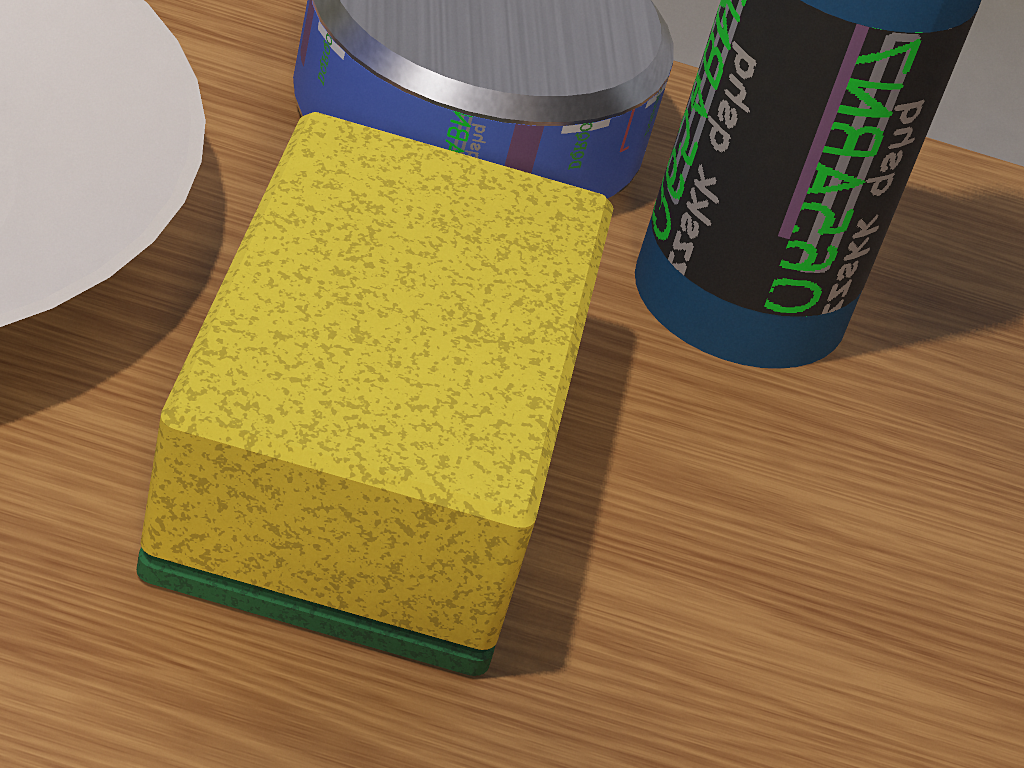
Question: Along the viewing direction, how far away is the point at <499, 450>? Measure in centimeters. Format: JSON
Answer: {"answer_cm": 38.7}

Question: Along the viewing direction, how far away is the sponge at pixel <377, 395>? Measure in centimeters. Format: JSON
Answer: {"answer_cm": 39.1}

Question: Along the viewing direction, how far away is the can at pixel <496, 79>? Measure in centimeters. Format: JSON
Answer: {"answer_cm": 48.6}

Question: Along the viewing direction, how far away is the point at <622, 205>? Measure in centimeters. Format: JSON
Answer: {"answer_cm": 52.3}

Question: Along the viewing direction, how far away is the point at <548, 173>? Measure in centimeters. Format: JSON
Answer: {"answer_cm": 49.5}

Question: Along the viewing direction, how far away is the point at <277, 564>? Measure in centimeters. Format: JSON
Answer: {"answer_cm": 39.2}

